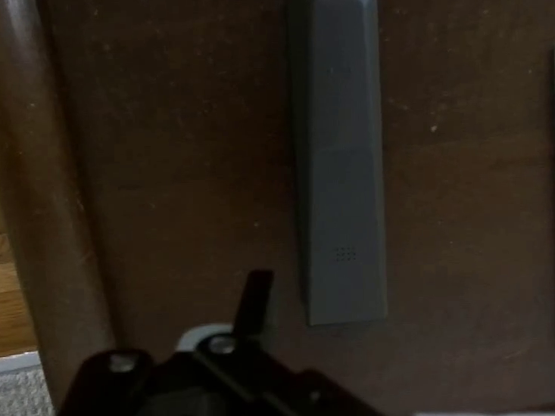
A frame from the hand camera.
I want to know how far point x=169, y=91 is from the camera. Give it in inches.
Around 11.5 in.

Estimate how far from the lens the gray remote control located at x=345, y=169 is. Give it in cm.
Roughly 28.2 cm.

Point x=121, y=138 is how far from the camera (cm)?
Close to 29.5 cm.

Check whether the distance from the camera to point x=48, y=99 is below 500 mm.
Yes.

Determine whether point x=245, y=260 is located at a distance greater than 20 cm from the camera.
Yes.

